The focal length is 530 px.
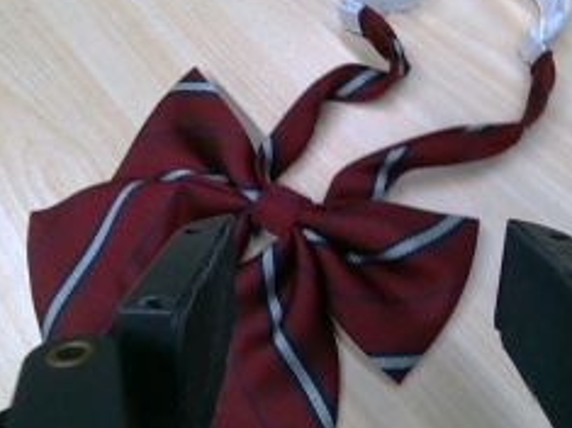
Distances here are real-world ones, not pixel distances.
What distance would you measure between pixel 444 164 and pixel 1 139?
0.567 feet

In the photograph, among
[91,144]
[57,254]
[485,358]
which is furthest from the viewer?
[91,144]

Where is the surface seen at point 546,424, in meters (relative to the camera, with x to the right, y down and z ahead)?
(0.079, 0.064, 0.155)

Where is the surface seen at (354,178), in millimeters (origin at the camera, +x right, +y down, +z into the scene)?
(23, -12, 177)

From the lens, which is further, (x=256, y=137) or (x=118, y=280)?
(x=256, y=137)

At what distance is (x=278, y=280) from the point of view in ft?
0.570

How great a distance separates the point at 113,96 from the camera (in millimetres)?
217

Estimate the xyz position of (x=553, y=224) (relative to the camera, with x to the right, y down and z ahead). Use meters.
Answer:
(0.091, 0.004, 0.174)

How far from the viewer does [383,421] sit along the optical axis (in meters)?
0.163

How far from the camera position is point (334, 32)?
0.696 feet

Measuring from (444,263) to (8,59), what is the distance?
0.198 m

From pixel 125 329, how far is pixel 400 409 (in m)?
0.118

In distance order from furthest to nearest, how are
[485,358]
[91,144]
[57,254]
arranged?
[91,144], [57,254], [485,358]

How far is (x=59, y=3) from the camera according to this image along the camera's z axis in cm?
23.7

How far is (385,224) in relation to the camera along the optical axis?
166mm

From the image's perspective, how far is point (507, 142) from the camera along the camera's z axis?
0.176 meters

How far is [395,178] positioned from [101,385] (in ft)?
0.441

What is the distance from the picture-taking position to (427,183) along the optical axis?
18.6 centimetres

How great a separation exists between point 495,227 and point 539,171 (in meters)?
0.027

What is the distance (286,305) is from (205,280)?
0.302ft

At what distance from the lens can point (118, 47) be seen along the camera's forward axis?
22.5 cm
